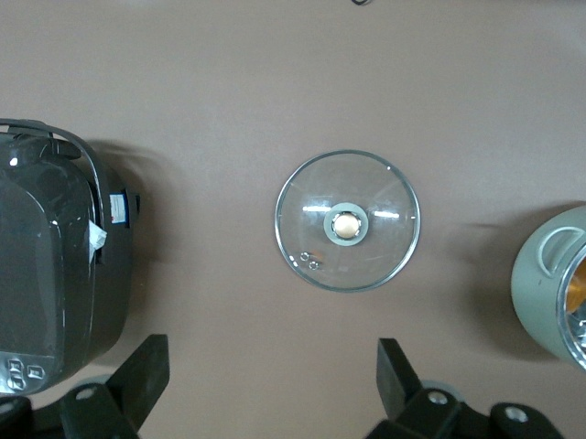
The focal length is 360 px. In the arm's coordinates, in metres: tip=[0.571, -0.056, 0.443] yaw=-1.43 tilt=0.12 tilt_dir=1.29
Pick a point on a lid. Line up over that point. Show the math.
Lid: pixel (346, 215)
Where the gripper would land: (318, 248)
Gap right in the picture ≈ 0.048 m
Gap up in the picture ≈ 0.058 m
Picture right, in the arm's axes = (cos(yaw), sin(yaw)) = (cos(-1.43), sin(-1.43)) = (0.140, -0.990)
Picture up, in the arm's axes = (-sin(yaw), cos(yaw)) = (0.990, 0.140)
Move = gap right · picture right + gap up · picture up = 0.048 · (0.140, -0.990) + 0.058 · (0.990, 0.140) = (0.064, -0.039) m
Goal = tip + move = (0.571, -0.056) + (0.064, -0.039) = (0.635, -0.095) m
Length of the move = √(0.064² + (-0.039)²) = 0.075 m
Lined up to begin with (within 0.02 m)? 0.075 ≥ 0.02, so no
